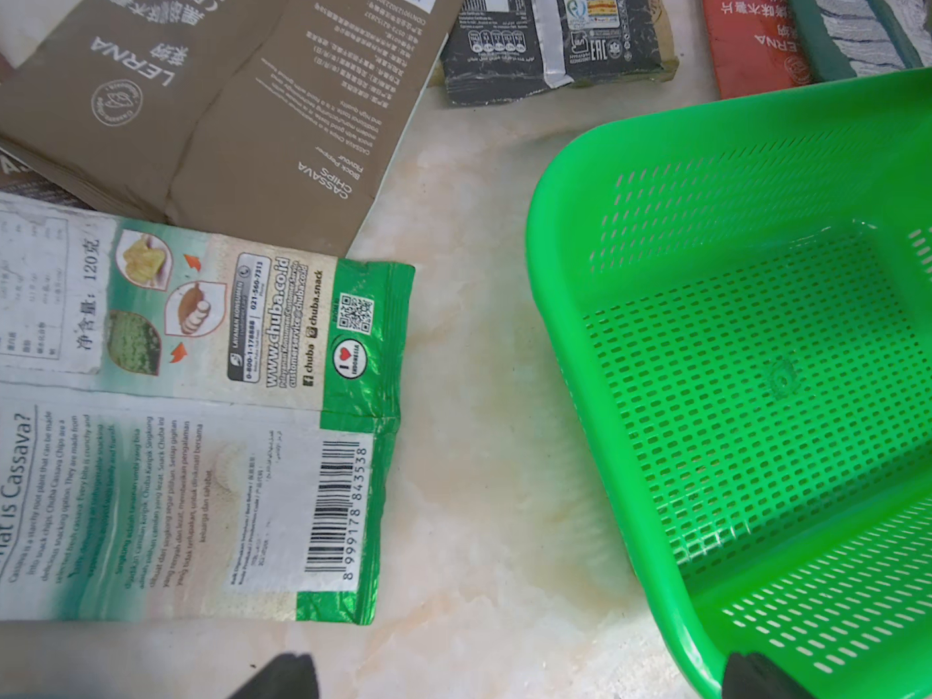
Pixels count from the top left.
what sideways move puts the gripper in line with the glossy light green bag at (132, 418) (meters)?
Probably 0.175 m to the left.

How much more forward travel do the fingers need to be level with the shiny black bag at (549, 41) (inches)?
Something like 11.6 in.

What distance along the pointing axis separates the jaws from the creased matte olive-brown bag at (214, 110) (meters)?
About 0.213 m along the axis.

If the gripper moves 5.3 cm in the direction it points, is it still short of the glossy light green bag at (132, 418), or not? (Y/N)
Y

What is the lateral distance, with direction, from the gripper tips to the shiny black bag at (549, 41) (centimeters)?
Best guess: 3.0 cm to the right.

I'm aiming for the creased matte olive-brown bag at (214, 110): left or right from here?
Confirmed: left.

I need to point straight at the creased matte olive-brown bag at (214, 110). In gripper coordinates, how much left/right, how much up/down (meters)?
Move 0.152 m to the left and 0.114 m up.

